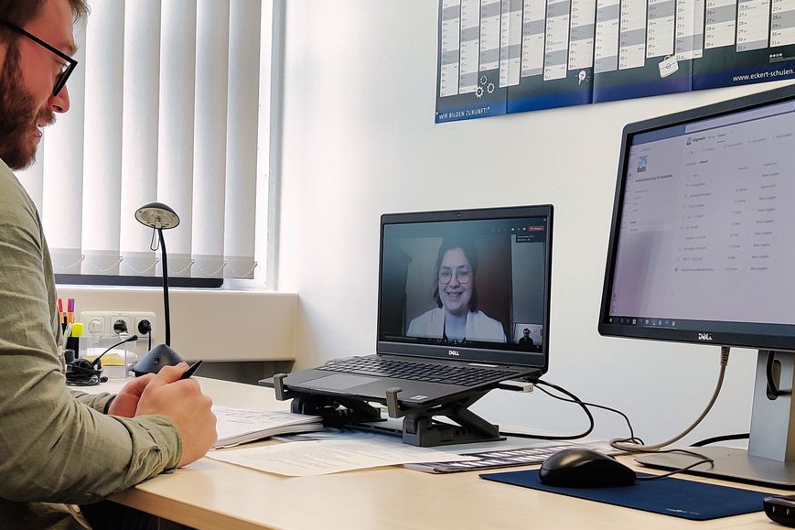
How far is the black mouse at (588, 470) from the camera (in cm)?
109.2
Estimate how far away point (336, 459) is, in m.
1.25
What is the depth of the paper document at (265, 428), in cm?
143.8
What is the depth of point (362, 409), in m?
1.45
